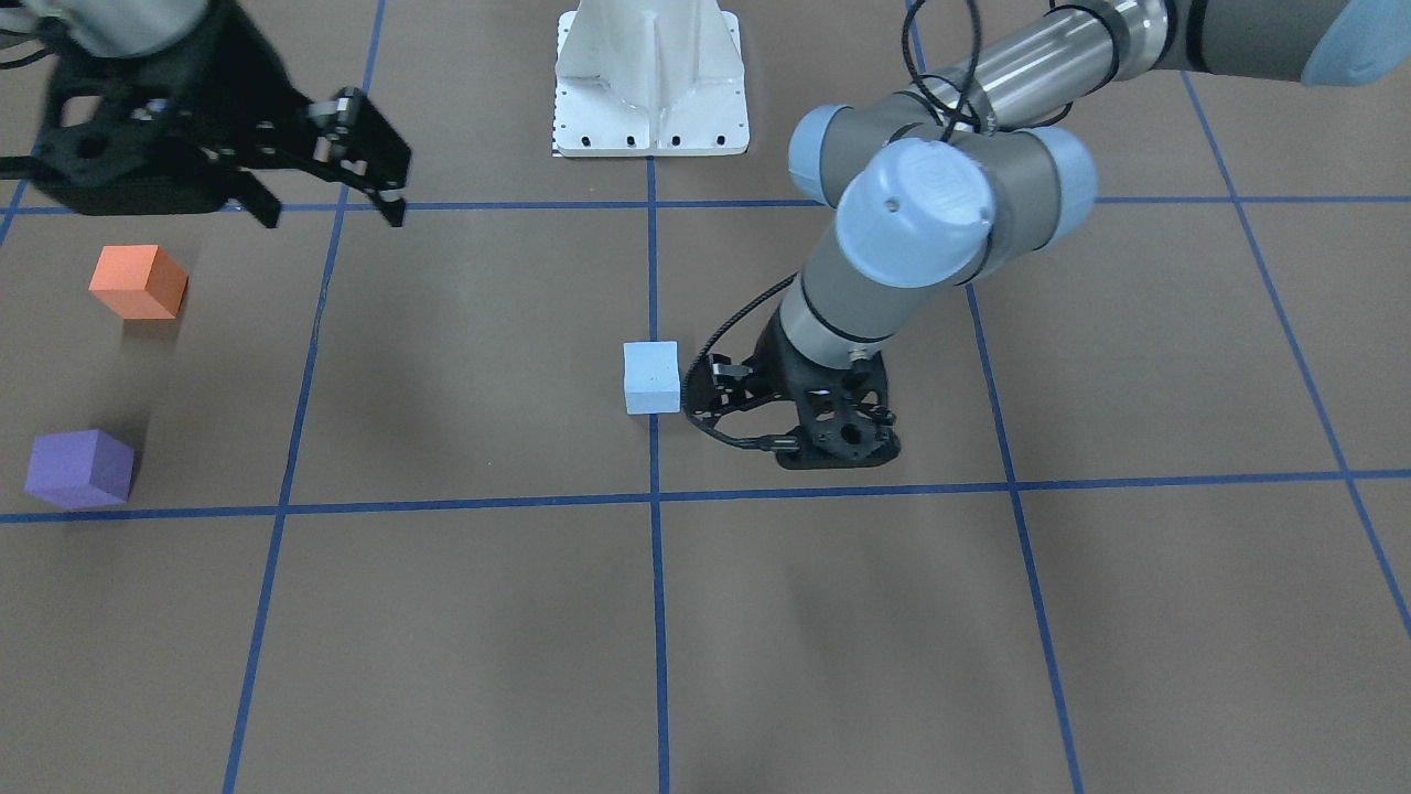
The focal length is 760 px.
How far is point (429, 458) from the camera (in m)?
0.84
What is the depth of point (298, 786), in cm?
70.4
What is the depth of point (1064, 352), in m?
0.93
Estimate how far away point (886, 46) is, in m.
1.14
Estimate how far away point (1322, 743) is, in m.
0.76
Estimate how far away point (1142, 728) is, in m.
0.76
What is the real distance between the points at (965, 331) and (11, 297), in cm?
113.3
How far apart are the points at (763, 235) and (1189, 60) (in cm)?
47.9
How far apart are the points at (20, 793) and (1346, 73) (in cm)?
128.8
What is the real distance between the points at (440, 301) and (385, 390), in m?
0.13
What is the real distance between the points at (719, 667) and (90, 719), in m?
0.60
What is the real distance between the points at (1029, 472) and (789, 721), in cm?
39.1
